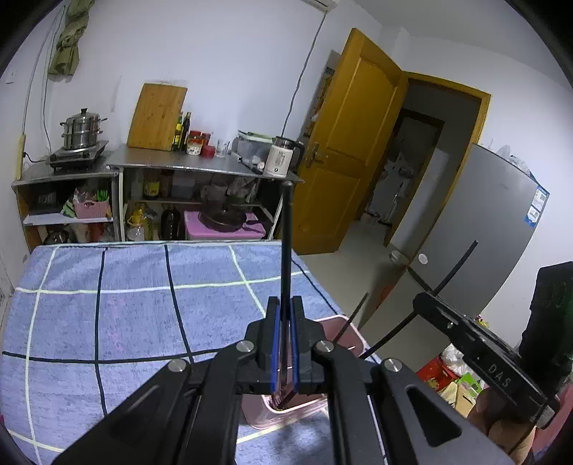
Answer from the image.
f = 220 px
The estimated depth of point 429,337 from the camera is 92.3 centimetres.
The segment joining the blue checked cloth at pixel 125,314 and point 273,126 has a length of 160.4 centimetres.
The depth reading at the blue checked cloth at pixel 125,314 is 30.7 centimetres.
